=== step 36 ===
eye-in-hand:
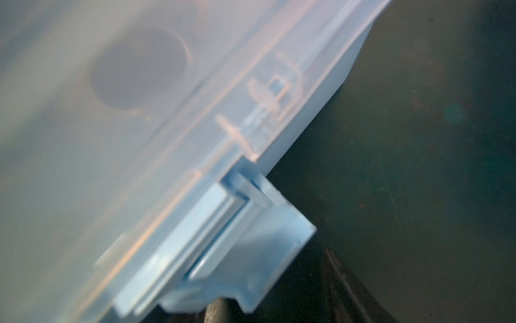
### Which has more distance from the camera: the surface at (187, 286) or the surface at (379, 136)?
The surface at (379, 136).

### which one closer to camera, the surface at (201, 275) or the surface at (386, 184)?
The surface at (201, 275).

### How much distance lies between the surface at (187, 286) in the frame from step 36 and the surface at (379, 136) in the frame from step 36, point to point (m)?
0.129 m.

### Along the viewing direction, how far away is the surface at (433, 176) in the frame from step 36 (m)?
0.108 m.

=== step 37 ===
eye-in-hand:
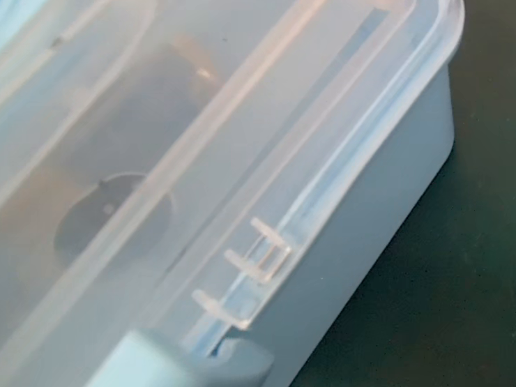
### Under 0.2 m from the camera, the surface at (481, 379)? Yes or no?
Yes.

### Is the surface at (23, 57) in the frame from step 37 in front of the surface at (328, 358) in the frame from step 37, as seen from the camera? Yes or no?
Yes.

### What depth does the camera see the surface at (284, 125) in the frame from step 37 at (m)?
0.111 m.

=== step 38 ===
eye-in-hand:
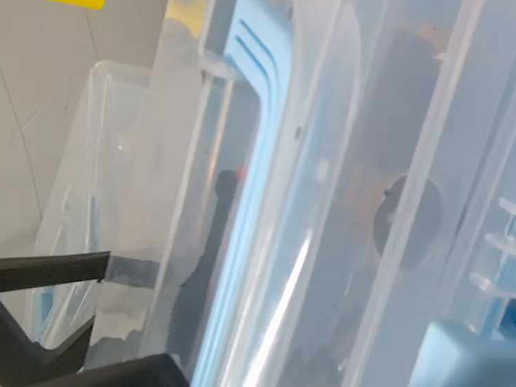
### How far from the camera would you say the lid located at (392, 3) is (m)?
0.090 m.

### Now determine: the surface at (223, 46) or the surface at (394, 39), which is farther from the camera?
The surface at (223, 46).

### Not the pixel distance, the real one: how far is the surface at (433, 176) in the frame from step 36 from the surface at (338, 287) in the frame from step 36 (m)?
0.090 m.

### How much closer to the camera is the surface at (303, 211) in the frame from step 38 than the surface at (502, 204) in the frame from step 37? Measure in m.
0.064 m.

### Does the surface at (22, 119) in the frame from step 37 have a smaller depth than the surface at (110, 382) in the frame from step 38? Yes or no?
Yes.

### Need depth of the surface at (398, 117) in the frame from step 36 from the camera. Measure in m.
0.120 m.

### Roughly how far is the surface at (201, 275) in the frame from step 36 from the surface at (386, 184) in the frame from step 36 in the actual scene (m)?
0.111 m.

